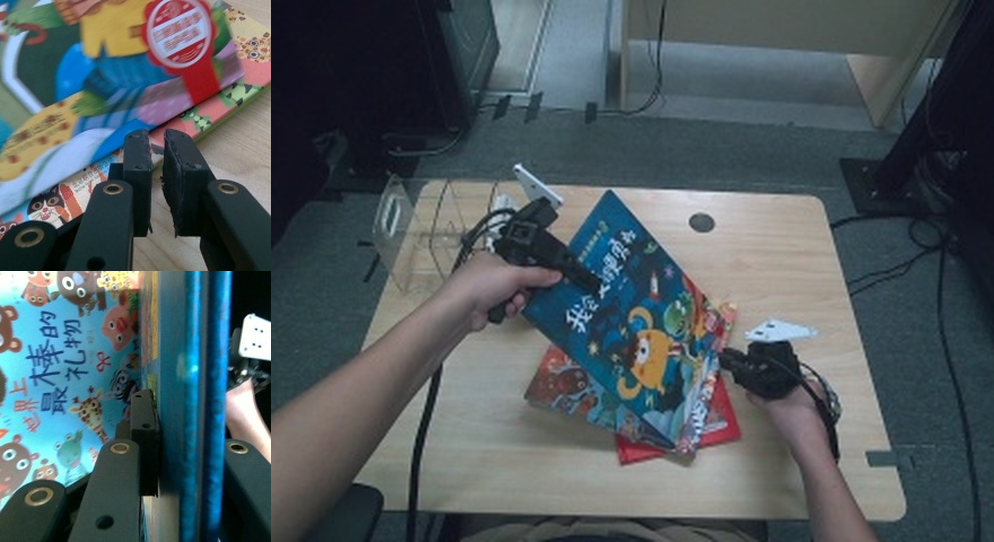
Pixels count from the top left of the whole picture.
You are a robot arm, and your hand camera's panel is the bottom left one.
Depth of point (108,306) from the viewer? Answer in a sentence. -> The distance from the camera to point (108,306) is 0.284 m.
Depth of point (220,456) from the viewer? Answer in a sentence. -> The distance from the camera to point (220,456) is 0.057 m.
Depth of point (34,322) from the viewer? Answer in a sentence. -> The distance from the camera to point (34,322) is 0.225 m.
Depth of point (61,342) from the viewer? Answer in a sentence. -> The distance from the camera to point (61,342) is 0.245 m.
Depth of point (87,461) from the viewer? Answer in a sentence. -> The distance from the camera to point (87,461) is 0.282 m.
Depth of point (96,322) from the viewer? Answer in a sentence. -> The distance from the camera to point (96,322) is 0.274 m.
